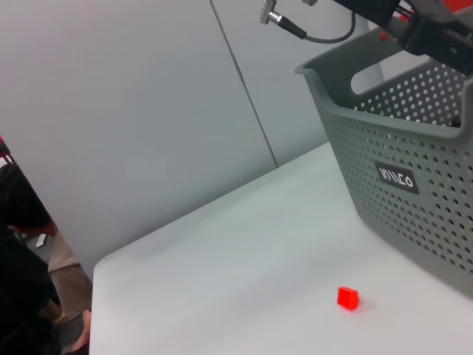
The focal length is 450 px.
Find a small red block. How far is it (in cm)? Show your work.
Pixel: (347, 299)
Endpoints: (337, 297), (358, 299)
Size in the image = √((358 - 337)² + (299 - 297)²) = 21 px
Real size ≈ 1.9 cm
Distance = focal length · real size / size in the image = 450 · 1.9 / 21 = 40.7 cm
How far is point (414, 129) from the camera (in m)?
0.309
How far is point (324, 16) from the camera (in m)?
0.811
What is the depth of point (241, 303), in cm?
49.3
